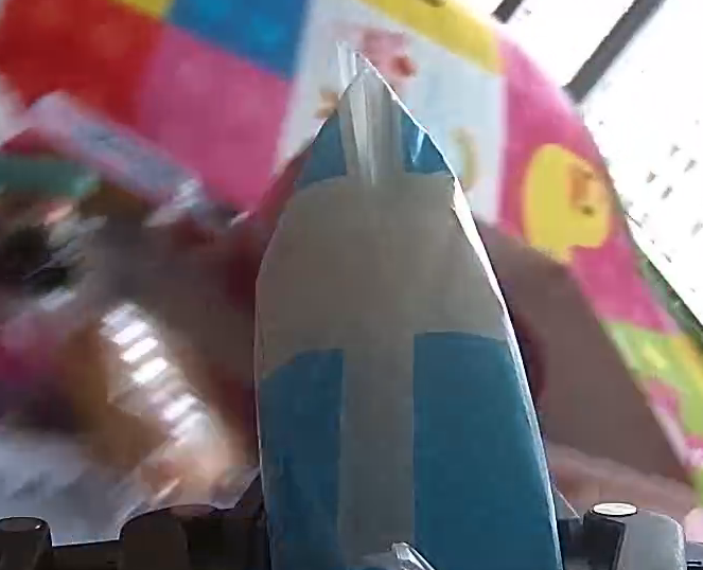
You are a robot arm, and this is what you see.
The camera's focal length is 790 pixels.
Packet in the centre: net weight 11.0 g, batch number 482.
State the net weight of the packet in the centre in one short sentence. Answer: The packet in the centre has a net weight of 11.0 g.
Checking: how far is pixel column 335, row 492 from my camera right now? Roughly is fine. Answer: 104 millimetres.
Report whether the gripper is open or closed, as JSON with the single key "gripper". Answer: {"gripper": "open"}
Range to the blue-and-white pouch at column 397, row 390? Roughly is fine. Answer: 108 millimetres.
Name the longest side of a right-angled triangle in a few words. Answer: The hypotenuse
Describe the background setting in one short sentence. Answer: The background is a blurry, brightly lit scene with a multicoloured sheet or mat showing cartoon figures.
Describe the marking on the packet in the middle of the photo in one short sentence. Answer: It has a pale, cross-shaped marking on a blue background.
